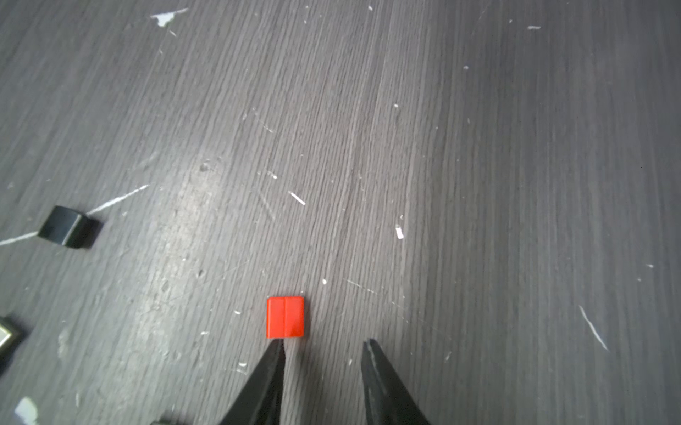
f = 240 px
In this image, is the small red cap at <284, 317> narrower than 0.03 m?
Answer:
yes
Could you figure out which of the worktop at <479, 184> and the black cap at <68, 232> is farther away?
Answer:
The worktop is further.
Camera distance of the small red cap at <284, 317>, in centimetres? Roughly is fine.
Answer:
11 cm, roughly.
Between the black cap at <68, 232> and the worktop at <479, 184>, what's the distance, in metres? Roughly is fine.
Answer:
approx 0.21 m
